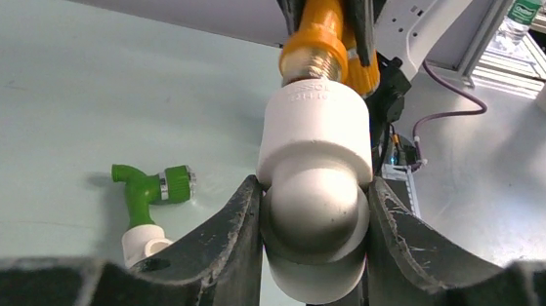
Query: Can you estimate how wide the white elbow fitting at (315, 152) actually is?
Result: 27 millimeters
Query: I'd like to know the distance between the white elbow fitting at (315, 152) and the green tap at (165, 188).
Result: 357 millimeters
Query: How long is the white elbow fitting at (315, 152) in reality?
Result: 71 millimeters
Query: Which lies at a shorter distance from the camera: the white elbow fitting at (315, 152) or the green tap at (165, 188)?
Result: The white elbow fitting
